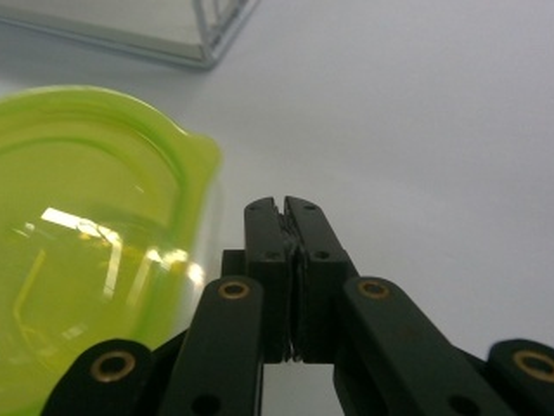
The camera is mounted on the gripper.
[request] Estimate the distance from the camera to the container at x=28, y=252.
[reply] The container at x=28, y=252 sits about 15.3 cm away.
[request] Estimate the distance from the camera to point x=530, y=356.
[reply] Point x=530, y=356 sits about 6.0 cm away.
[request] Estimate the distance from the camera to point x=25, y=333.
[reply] Point x=25, y=333 sits about 12.7 cm away.
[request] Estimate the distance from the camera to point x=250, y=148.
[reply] Point x=250, y=148 sits about 18.5 cm away.
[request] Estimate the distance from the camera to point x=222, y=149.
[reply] Point x=222, y=149 sits about 18.5 cm away.
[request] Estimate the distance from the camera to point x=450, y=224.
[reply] Point x=450, y=224 sits about 16.5 cm away.
